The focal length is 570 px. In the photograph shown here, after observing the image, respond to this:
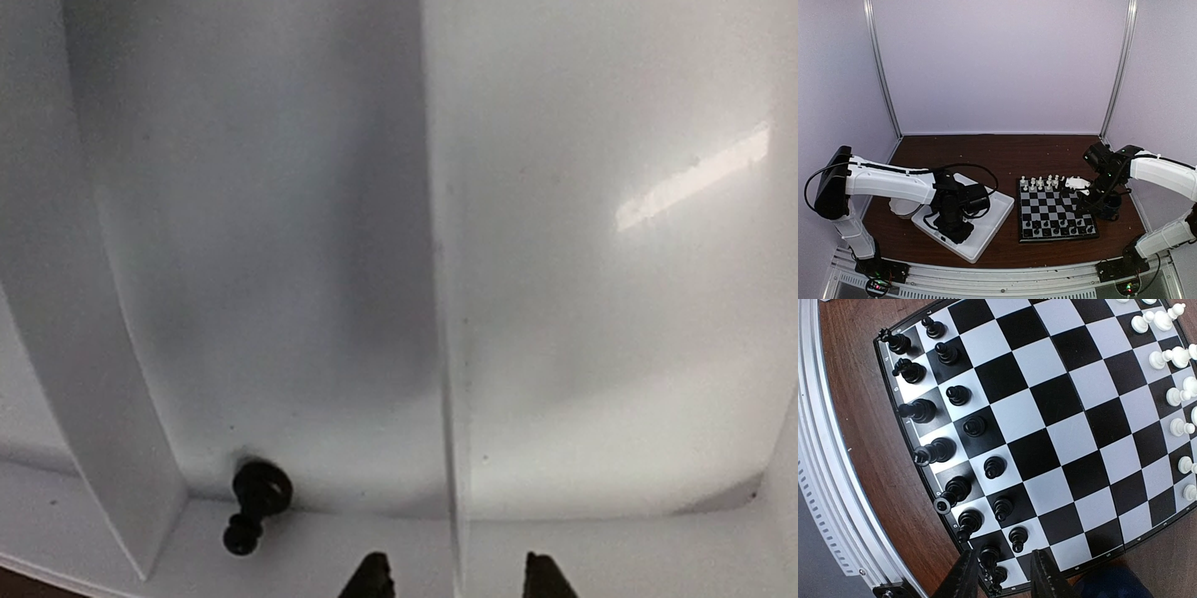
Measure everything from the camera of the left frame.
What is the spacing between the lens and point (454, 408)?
0.396ft

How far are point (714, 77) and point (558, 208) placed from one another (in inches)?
1.49

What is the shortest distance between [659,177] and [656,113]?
0.01m

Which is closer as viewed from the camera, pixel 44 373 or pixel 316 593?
pixel 44 373

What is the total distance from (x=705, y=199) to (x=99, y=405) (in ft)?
0.45

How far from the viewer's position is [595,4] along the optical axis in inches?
3.19

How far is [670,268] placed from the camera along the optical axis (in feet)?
0.33

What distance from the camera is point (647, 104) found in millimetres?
87

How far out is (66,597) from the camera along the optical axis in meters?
0.22

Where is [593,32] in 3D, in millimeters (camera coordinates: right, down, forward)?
(32, -45, 83)

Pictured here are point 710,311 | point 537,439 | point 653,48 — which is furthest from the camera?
point 537,439

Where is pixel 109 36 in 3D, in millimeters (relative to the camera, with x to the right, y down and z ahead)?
(-59, -52, 96)

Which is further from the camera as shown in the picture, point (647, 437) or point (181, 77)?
point (647, 437)

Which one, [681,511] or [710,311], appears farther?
[681,511]

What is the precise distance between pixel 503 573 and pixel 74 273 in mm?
120

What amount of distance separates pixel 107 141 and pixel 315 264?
53 millimetres

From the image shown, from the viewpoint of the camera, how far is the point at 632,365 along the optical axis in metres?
0.11

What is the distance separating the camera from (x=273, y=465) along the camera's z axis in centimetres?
13.9

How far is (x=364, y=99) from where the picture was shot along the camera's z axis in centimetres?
9.5

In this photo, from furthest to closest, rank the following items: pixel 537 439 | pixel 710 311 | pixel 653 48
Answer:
pixel 537 439, pixel 710 311, pixel 653 48

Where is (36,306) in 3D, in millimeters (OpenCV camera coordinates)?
(-76, 2, 102)

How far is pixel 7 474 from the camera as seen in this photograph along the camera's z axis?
15.7 cm

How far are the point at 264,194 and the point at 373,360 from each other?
0.04 metres
